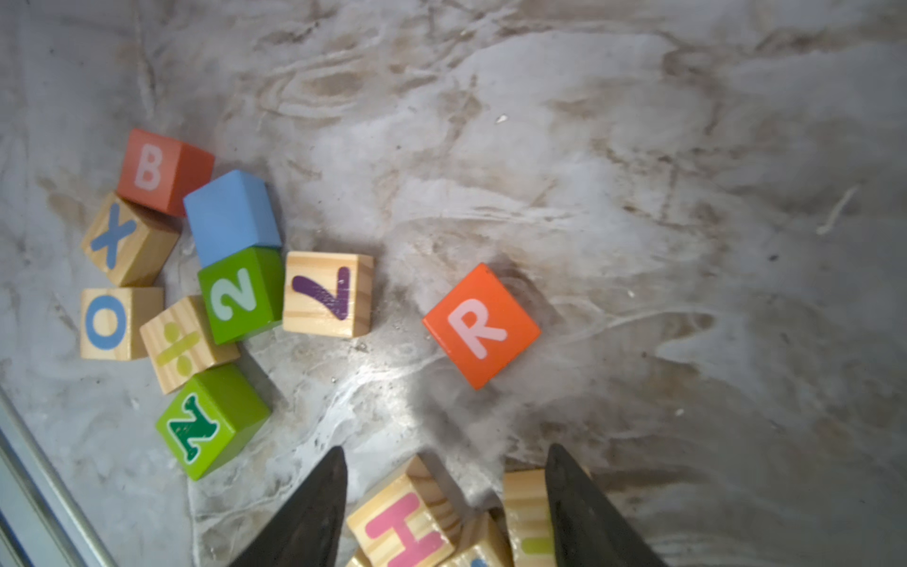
[request] Considering only straight-line distance, is the yellow block seen at x=184, y=351 within 5cm of the gripper's fingertips? Reply YES or NO.
[reply] NO
[request] Picture the camera frozen in place: which way must the glared wood block seen at x=118, y=310 move to reach the horizontal centre of the image?
[reply] Right
[request] Will the fingertips go beyond the glared wood block seen at x=118, y=310 if the gripper is pushed forward 13cm? Reply YES or NO.
[reply] YES
